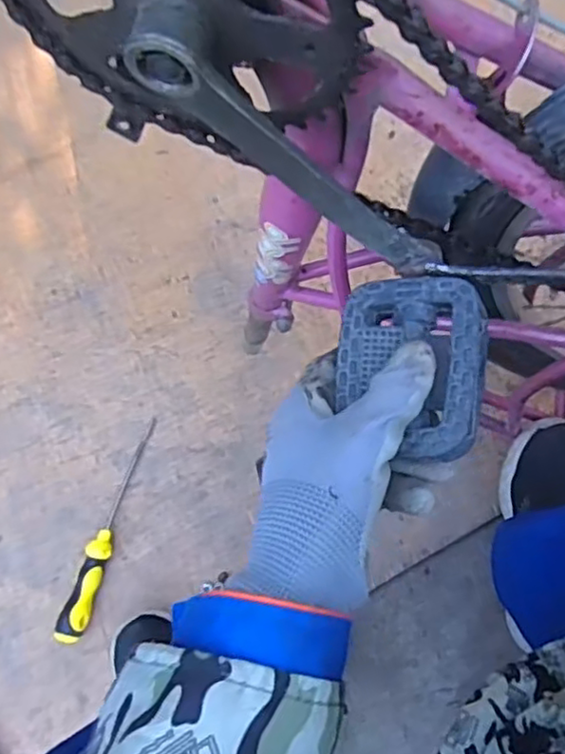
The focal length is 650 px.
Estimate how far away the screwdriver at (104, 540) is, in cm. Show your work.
Edge pixels: (152, 418), (63, 645)
Actual size parallel to the image plane ≈ 27.3 cm
Apparent size = √((152 − 63)² + (645 − 418)²) = 244 px
Depth = focal length × actual size / apparent size = 650 × 27.3 / 244 = 72.7 cm
